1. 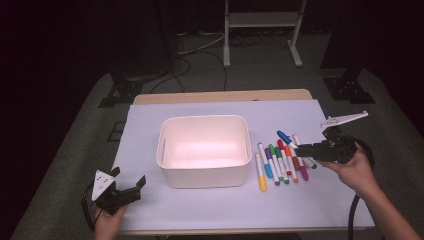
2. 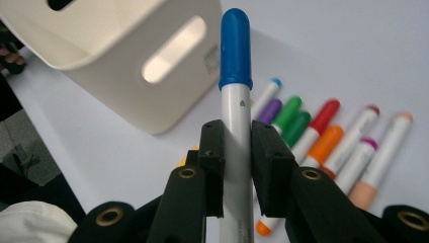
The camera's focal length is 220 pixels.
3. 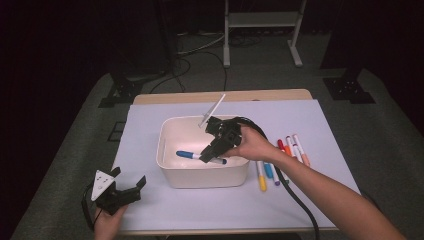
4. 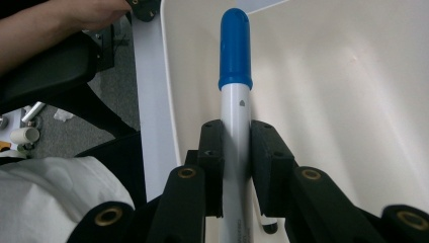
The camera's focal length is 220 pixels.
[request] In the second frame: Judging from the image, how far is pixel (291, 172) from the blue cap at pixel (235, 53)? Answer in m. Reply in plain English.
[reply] The actual distance between pixel (291, 172) and the blue cap at pixel (235, 53) is close to 0.066 m.
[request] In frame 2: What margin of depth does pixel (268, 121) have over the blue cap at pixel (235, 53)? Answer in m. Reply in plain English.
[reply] The distance from the camera to pixel (268, 121) minus the distance to the blue cap at pixel (235, 53) comes out to 0.141 m.
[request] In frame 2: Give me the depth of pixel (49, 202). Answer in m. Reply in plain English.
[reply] From where the picture was taken, pixel (49, 202) is about 0.391 m away.
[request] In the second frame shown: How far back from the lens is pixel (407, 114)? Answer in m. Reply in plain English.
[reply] The camera is separated from pixel (407, 114) by 0.226 m.
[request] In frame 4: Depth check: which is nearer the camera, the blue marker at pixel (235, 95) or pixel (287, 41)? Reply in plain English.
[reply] Comparing how far the blue marker at pixel (235, 95) and pixel (287, 41) are from the camera, the nearer is the blue marker at pixel (235, 95).
